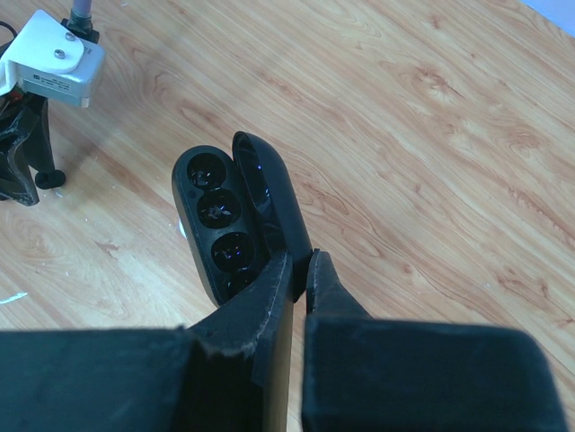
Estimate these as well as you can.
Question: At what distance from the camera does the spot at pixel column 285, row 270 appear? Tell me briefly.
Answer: 11.8 cm or so.

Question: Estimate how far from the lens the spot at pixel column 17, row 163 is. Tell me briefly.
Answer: About 30.6 cm.

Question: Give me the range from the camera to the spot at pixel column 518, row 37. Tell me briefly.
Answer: Somewhere near 42.0 cm.

